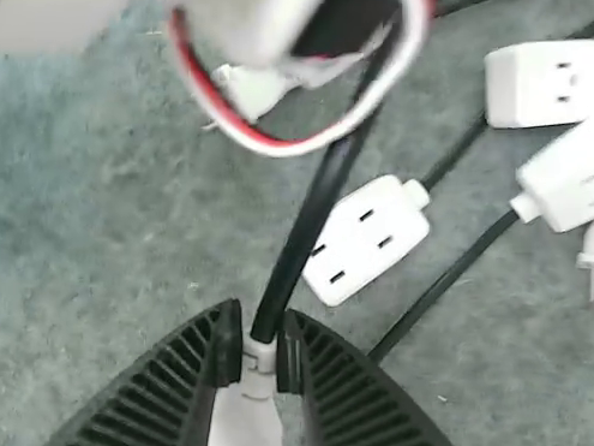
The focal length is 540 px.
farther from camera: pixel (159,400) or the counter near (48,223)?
the counter near (48,223)
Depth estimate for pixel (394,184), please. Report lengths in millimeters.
approx. 206 mm
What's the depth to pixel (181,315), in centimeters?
approx. 21.5 cm
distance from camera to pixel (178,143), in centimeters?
approx. 21.7 cm
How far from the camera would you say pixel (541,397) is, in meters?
approx. 0.225 m
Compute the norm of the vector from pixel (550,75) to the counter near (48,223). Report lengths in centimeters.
approx. 19.9 cm
